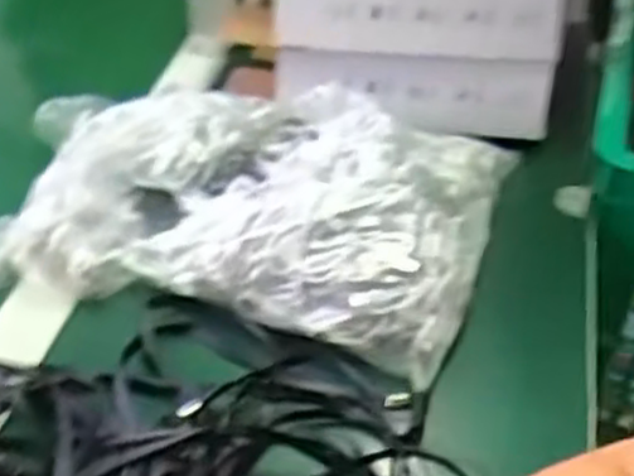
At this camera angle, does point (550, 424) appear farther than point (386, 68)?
Yes

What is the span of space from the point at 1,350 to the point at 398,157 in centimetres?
27.3

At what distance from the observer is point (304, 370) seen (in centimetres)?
51.6

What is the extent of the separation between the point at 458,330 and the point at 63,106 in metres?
0.316

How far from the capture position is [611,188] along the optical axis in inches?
25.26

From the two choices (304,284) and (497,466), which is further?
(497,466)

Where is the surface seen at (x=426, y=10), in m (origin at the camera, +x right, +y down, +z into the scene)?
(0.076, -0.158, 0.678)

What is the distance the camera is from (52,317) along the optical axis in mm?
565

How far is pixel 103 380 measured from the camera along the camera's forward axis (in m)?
0.500

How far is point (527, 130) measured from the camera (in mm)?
734

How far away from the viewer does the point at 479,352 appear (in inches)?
41.32

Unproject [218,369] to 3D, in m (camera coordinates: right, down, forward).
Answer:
(-0.055, 0.073, 0.532)

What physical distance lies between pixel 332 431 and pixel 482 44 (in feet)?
1.024

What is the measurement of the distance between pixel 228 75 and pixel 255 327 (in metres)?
0.314

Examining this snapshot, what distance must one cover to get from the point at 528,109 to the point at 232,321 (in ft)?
0.978

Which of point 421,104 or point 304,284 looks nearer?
point 304,284

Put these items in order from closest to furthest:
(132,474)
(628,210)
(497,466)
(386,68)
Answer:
(132,474)
(628,210)
(386,68)
(497,466)

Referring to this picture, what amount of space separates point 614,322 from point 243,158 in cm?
28.2

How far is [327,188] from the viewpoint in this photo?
1.853 ft

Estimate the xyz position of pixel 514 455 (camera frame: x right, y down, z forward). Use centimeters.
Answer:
(21.0, 23.1, 104.2)

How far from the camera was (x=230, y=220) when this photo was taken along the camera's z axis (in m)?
0.565

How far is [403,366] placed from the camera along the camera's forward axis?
1.725 ft

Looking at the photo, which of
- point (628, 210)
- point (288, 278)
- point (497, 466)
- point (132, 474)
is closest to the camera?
point (132, 474)
